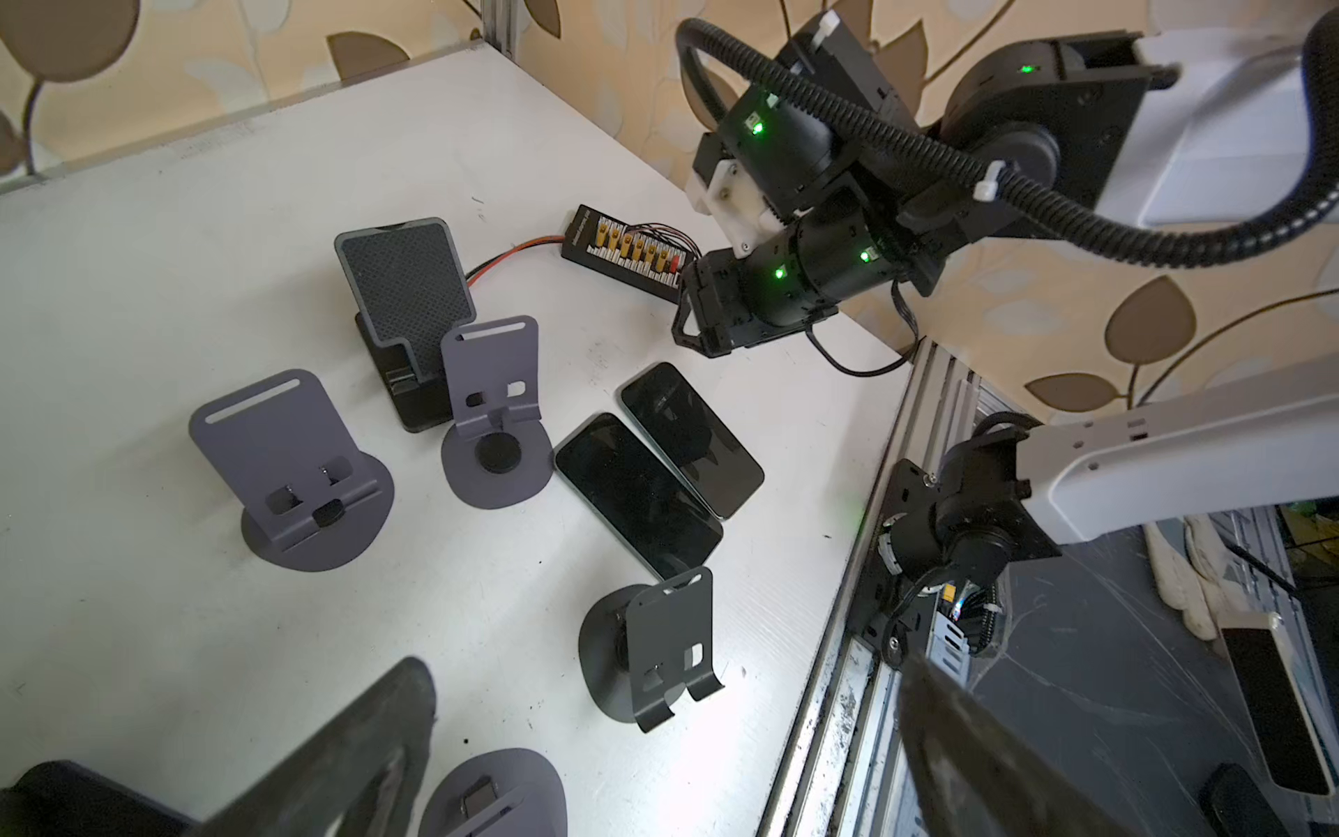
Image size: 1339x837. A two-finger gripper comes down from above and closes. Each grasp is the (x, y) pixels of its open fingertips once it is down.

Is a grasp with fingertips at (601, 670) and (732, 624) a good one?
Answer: Yes

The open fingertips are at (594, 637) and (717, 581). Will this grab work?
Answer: Yes

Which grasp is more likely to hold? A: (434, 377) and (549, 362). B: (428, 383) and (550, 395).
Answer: A

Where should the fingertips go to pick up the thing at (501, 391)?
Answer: [[433, 386], [545, 342]]

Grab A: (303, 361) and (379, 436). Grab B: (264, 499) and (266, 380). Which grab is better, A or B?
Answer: B

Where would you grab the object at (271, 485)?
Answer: [[191, 481], [358, 403]]

